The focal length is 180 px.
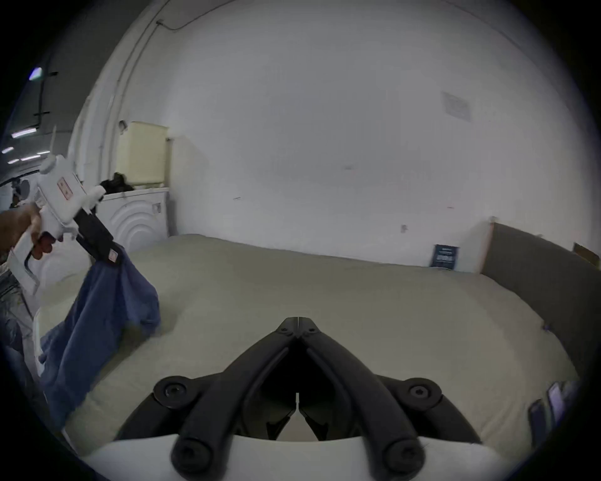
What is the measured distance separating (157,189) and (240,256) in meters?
0.90

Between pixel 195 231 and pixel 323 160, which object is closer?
pixel 323 160

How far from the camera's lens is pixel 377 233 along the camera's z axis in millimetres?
893

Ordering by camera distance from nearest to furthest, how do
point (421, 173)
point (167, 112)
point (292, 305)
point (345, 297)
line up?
point (292, 305) → point (345, 297) → point (421, 173) → point (167, 112)

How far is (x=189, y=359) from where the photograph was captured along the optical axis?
25.1 centimetres

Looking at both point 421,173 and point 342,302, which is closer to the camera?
point 342,302

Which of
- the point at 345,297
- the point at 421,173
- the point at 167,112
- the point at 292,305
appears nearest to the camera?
the point at 292,305

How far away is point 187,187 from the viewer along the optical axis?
106.0 cm

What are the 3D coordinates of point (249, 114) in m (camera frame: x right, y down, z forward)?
(-0.306, -0.751, 0.853)

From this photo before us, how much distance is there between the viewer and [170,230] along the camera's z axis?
3.898ft

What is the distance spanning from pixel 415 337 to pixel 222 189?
1163 mm

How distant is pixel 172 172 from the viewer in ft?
3.48

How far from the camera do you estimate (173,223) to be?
1162 mm

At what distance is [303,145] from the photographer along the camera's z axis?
2.797 ft

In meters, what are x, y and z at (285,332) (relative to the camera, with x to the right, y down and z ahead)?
(-0.008, 0.050, 0.089)

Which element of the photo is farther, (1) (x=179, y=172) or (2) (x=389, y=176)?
(1) (x=179, y=172)

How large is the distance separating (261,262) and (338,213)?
0.46m

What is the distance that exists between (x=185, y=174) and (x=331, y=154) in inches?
39.49

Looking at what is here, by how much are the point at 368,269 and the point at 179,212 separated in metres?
1.31

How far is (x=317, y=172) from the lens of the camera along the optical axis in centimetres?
87.7

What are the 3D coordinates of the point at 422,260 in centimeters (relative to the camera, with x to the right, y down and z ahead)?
(70.3, 11.2, 87.3)

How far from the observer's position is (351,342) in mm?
348

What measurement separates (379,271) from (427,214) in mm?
450
